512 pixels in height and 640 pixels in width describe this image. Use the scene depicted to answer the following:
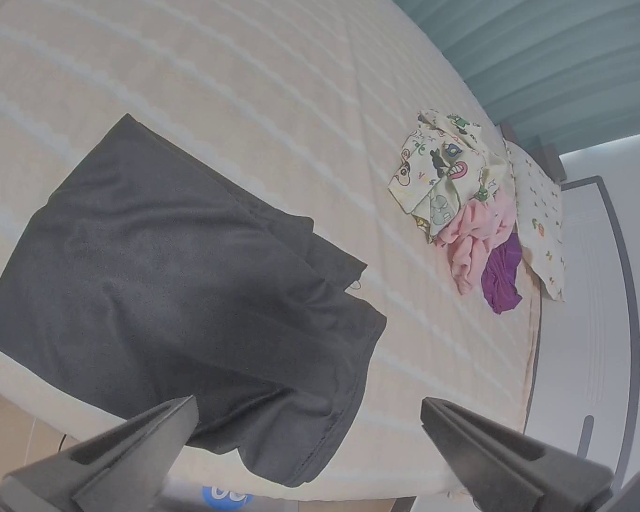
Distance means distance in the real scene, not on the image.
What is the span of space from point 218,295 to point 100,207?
0.114 meters

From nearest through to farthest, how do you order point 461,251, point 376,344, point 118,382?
point 118,382 → point 376,344 → point 461,251

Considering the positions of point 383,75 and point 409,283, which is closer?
point 409,283

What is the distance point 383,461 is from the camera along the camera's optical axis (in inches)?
10.02

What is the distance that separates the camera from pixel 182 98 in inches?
8.02

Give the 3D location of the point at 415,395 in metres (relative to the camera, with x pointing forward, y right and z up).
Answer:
(0.309, 0.143, -0.200)

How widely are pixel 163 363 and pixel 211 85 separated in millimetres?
275

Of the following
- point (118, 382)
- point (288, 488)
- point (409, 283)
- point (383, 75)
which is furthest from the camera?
point (383, 75)

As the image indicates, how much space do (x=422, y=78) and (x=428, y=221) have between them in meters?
0.478

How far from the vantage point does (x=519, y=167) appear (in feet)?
2.961

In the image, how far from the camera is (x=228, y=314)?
178 millimetres

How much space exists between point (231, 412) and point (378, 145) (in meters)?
0.387

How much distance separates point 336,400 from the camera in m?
0.209

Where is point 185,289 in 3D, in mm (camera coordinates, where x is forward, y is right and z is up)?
(165, -100, -23)

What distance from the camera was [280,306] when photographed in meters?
0.204

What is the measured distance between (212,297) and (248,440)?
11.9 cm

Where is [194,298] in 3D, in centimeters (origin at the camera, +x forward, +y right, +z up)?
(16.7, -9.4, -3.0)

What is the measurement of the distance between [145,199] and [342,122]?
10.67 inches

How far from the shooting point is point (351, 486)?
22.2cm

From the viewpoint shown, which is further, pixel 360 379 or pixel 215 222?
pixel 360 379

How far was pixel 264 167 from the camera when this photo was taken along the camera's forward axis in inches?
9.50

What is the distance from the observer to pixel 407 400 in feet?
0.975

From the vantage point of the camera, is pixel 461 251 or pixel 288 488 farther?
pixel 461 251
